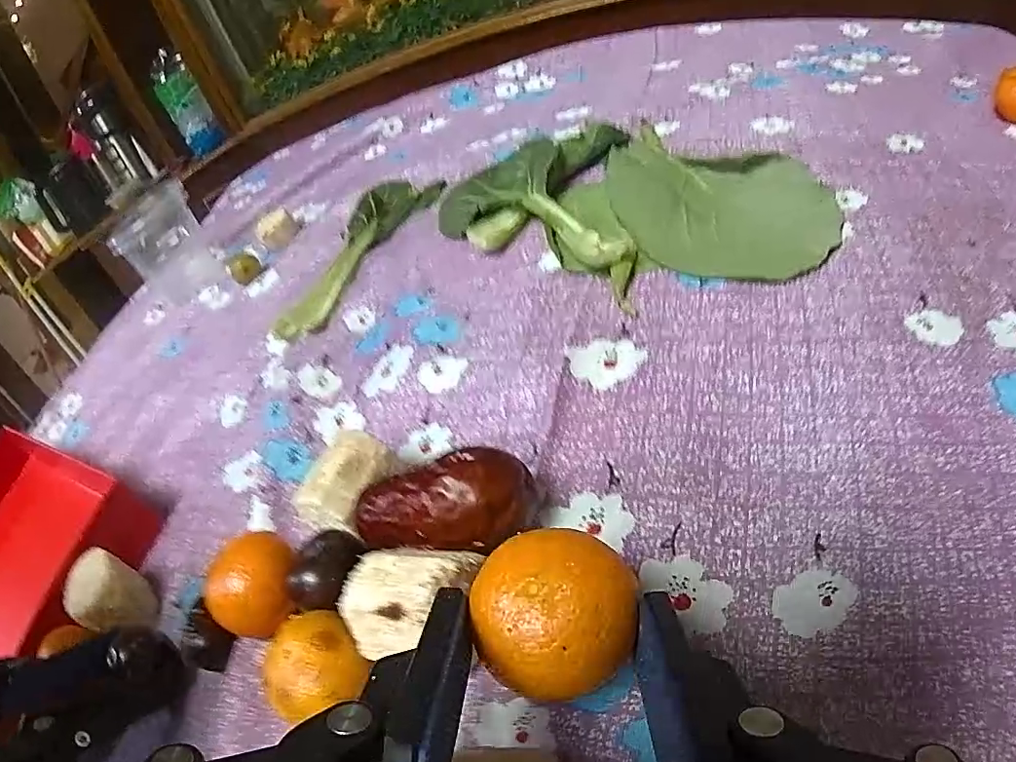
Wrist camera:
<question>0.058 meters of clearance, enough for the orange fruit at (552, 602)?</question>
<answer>yes</answer>
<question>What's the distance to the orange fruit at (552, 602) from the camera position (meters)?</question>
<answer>0.109 meters</answer>
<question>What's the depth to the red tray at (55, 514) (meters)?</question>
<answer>0.263 meters</answer>
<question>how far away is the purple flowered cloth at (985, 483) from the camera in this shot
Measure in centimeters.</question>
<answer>13.0 centimeters</answer>
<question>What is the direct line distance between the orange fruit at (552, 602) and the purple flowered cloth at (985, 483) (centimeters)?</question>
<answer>12.1 centimeters</answer>
